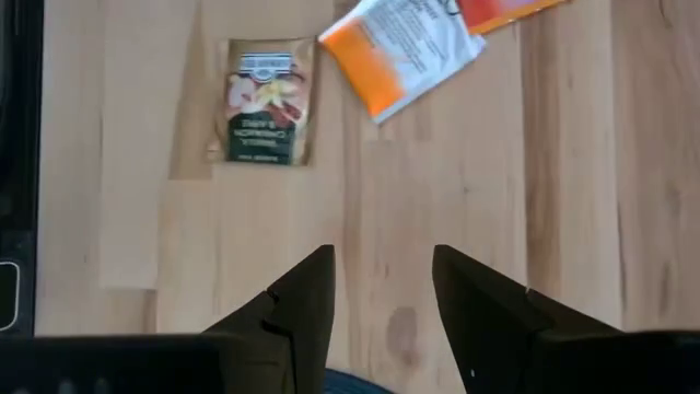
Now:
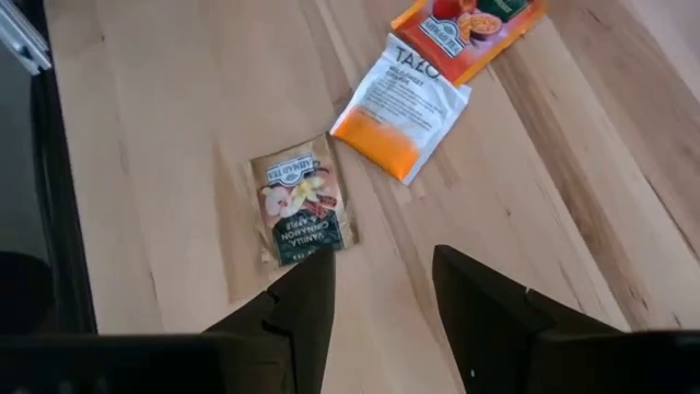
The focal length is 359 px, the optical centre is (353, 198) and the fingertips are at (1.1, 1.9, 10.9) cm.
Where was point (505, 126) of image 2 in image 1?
[503, 98]
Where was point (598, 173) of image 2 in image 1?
[573, 183]
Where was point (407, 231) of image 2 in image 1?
[359, 170]
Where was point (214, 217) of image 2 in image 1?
[177, 89]
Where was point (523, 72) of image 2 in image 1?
[549, 46]
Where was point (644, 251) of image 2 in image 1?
[578, 270]
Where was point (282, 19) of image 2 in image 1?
out of view
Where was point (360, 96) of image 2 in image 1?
[364, 8]
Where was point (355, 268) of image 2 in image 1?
[294, 190]
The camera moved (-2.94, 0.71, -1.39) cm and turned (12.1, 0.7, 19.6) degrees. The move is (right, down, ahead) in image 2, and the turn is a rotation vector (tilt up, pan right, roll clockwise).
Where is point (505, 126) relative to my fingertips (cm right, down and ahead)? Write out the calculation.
In image 1: (503, 98)
Lens distortion: small
Without the rotation = (503, 98) rotated by (-12.1, -0.7, -19.6) degrees = (463, 134)
Disparity in x = 463 - 505 = -42 px
Pixels from centre = 463 - 353 = 110 px
Depth = (focal length · move right - pixels from centre · move ahead) / disparity = (359 · (-2.94) - 110 · (-1.39)) / (-42) = (-1055.46 - (-152.9)) / (-42) = -902.56 / (-42) = 21.5 cm
Right of the camera = (x - centre x) · depth / focal length = (505 - 353) · 21.5 / 359 = 9.1 cm
Down from the camera = (y - centre y) · depth / focal length = (126 - 198) · 21.5 / 359 = -4.3 cm
Offset = (right, down, depth) - fingertips = (9.1, -4.3, 21.5) - (1.1, 1.9, 10.9) = (8.0, -6.2, 10.6) cm
Between the fingers? no
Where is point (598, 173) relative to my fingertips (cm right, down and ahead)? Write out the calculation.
In image 1: (573, 183)
Lens distortion: small
Without the rotation = (573, 183) rotated by (-12.1, -0.7, -19.6) degrees = (561, 186)
Disparity in x = 561 - 598 = -37 px
Pixels from centre = 561 - 353 = 208 px
Depth = (focal length · move right - pixels from centre · move ahead) / disparity = (359 · (-2.94) - 208 · (-1.39)) / (-37) = (-1055.46 - (-289.12)) / (-37) = -766.34 / (-37) = 20.7 cm
Right of the camera ≈ 14.3 cm
Down from the camera ≈ -1.5 cm
Offset = (right, down, depth) - fingertips = (14.3, -1.5, 20.7) - (1.1, 1.9, 10.9) = (13.2, -3.4, 9.8) cm
Between the fingers? no
